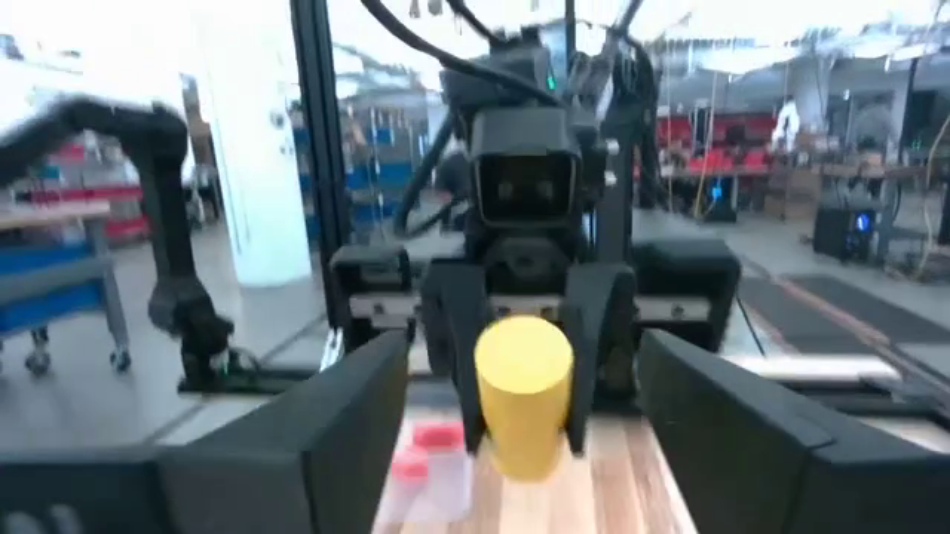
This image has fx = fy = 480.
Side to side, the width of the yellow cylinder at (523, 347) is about 1 inch.
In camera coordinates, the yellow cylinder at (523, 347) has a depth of 6 inches.
